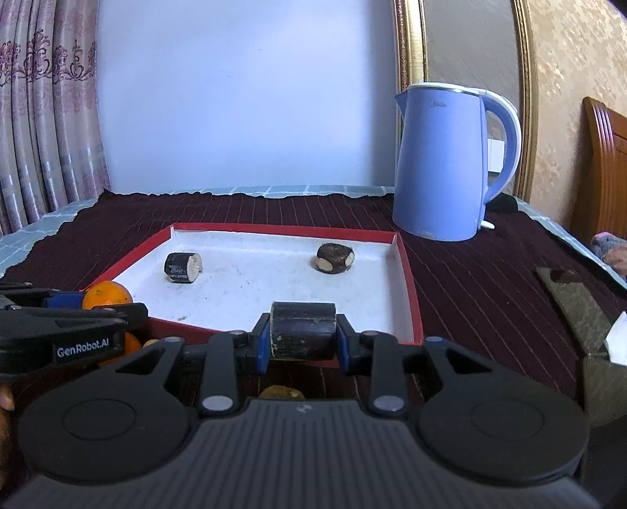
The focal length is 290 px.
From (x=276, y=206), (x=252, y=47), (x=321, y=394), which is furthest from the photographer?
(x=252, y=47)

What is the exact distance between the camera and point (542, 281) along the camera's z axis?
27.4cm

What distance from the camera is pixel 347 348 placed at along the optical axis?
0.319 feet

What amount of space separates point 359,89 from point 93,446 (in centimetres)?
90.3

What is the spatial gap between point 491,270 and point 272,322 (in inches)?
12.33

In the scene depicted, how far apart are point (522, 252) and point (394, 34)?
0.631 metres

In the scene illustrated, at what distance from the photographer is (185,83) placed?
2.802ft

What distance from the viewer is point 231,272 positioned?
335 millimetres

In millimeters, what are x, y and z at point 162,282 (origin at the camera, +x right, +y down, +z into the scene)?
(-170, 39, 321)

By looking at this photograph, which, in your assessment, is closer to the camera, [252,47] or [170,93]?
[252,47]

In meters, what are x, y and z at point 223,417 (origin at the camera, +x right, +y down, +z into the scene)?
(-0.017, 0.035, 0.052)

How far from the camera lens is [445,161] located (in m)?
0.366

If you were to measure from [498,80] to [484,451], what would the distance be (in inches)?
33.77

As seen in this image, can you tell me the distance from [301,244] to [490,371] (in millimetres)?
313

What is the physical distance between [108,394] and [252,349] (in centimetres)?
5.3

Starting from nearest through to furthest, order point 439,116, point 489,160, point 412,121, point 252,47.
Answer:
point 439,116 → point 412,121 → point 489,160 → point 252,47

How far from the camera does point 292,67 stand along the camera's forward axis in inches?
30.24

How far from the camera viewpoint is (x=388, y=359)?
0.076 meters

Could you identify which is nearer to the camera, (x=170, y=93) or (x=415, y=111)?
(x=415, y=111)

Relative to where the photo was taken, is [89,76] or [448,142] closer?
[448,142]

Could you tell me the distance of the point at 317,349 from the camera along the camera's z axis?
0.409 ft

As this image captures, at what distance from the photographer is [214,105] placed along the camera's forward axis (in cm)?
87.3

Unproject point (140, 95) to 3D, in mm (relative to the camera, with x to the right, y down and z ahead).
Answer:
(-649, -606, 900)
